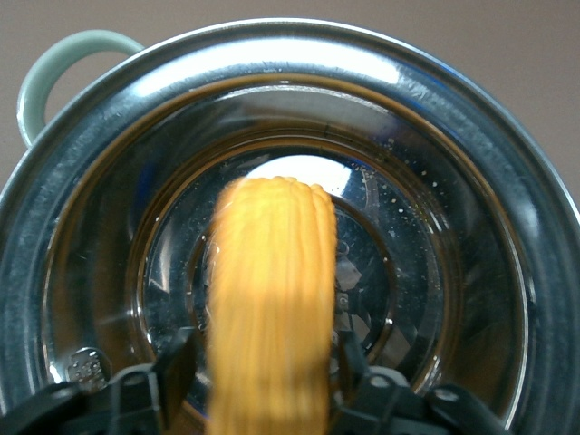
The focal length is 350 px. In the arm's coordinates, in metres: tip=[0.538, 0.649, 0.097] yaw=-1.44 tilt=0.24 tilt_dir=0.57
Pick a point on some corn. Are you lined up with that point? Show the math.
Corn: pixel (272, 299)
Going straight down, the gripper lands at: (269, 346)
Offset right in the image ≈ 0.004 m
Offset up in the image ≈ 0.025 m
Image right, in the arm's axes = (cos(yaw), sin(yaw)) = (cos(-1.44), sin(-1.44)) = (0.130, -0.991)
Image up, in the arm's axes = (-sin(yaw), cos(yaw)) = (0.991, 0.130)
Move = offset right × image right + offset up × image up = 0.004 × (0.130, -0.991) + 0.025 × (0.991, 0.130) = (0.025, -0.001) m
Target = tip + move = (0.538, 0.649) + (0.025, -0.001) = (0.563, 0.648) m
Distance to move = √(0.025² + (-0.001)²) = 0.025 m
Lined up (within 0.02 m)? 0.025 ≥ 0.02, so no
